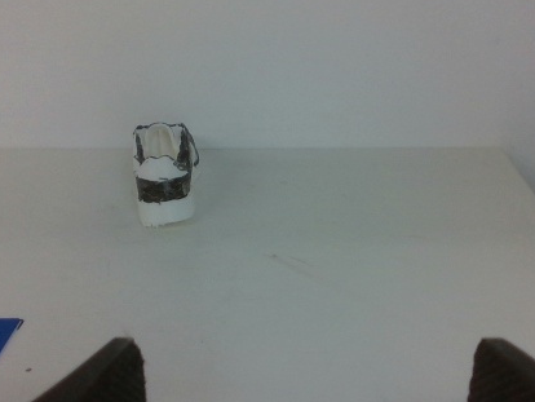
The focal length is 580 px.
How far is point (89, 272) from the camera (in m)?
0.43
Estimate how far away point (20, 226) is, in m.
0.49
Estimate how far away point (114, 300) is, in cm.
39.7
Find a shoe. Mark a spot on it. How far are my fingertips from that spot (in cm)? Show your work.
Where the fingertips would meet: pixel (310, 375), depth ≈ 11.9 cm
Shoe: pixel (167, 163), depth ≈ 45.7 cm
Ahead = object depth - fingertip depth = 45.7 - 11.9 = 33.8 cm
Right of the fingertips ≈ -9.3 cm
Down from the fingertips ≈ -7.6 cm
Straight-line distance = sqrt(ahead^2 + right^2 + down^2) = sqrt(33.8^2 + (-9.3)^2 + (-7.6)^2) = 35.9 cm
